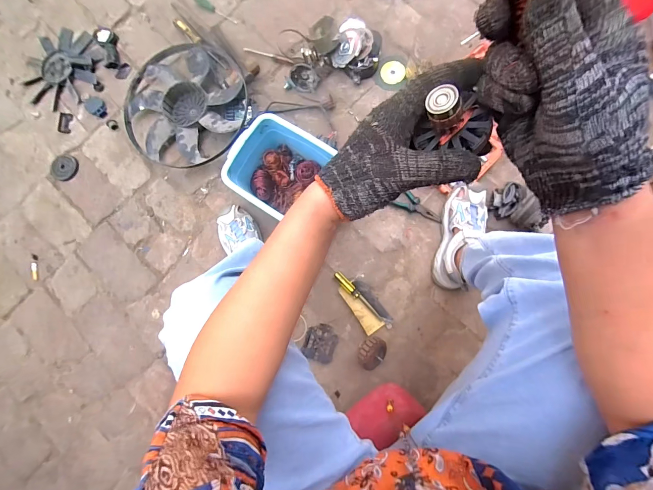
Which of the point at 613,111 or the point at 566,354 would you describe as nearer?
the point at 613,111

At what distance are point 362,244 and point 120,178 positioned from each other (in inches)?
28.14

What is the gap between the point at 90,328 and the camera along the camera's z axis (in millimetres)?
817

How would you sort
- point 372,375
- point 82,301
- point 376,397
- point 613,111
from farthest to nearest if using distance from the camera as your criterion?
point 82,301, point 372,375, point 376,397, point 613,111

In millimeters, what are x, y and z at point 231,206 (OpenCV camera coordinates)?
(-255, -103, 813)

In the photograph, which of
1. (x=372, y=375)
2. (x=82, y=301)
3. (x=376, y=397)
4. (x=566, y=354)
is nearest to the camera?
(x=566, y=354)

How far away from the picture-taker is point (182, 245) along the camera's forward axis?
84.0 centimetres

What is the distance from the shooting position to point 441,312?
0.769 m

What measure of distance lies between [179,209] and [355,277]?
524 millimetres

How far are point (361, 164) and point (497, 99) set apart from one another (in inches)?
3.91

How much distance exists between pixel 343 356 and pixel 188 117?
0.792 metres

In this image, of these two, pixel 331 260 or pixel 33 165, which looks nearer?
pixel 331 260

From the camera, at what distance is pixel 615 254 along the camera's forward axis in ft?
0.672

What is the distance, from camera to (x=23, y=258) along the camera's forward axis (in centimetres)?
85.5

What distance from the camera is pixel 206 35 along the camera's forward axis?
0.880 meters

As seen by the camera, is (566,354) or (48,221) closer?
(566,354)

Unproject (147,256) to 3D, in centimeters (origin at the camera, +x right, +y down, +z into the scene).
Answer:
(-49.5, 3.1, 83.6)

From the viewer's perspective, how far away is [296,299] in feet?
0.872

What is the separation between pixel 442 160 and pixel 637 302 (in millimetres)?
167

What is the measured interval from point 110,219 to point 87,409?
51.3 cm

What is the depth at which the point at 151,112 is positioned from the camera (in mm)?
883

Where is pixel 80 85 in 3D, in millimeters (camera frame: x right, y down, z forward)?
(-728, -474, 896)

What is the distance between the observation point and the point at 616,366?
231 millimetres
